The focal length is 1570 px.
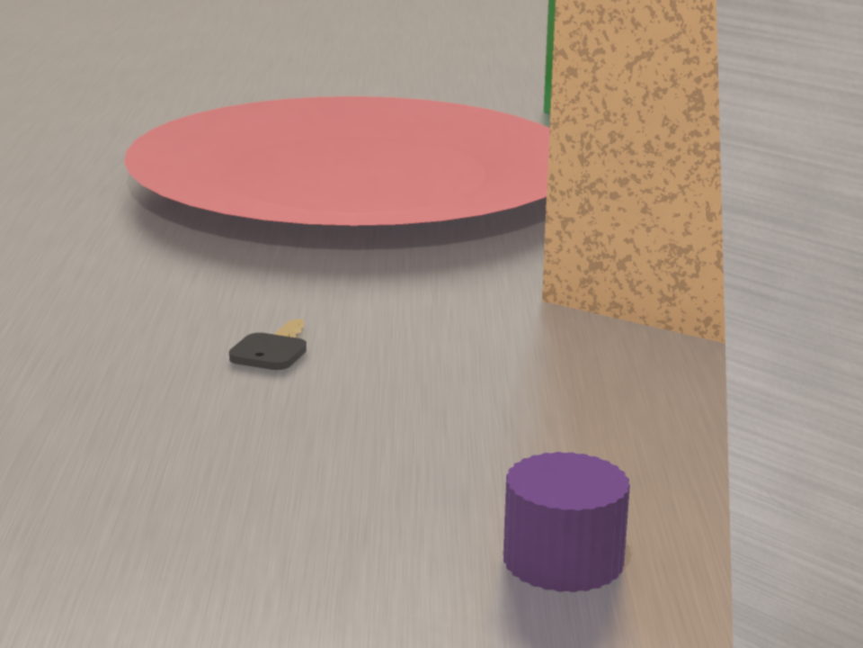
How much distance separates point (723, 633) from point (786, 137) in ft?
0.653

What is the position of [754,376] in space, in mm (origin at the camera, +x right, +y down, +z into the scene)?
(76, 12, 371)

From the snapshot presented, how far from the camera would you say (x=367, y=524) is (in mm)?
538

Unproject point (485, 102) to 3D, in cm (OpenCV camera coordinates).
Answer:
(3.7, -15.2, 107.9)

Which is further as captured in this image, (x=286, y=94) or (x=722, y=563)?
(x=286, y=94)

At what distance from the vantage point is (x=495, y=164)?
91.9 centimetres

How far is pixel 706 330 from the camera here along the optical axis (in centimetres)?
69.4

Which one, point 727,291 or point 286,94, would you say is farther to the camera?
point 286,94

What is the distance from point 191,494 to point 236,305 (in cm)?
18.1

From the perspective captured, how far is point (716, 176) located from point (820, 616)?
1.010ft

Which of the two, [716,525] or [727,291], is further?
[716,525]

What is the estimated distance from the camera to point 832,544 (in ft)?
1.240

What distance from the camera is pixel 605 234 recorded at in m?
0.705

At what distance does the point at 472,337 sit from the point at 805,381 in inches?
13.32

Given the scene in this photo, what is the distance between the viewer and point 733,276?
361mm

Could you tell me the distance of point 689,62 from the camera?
0.658 metres

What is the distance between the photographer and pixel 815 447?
0.368m
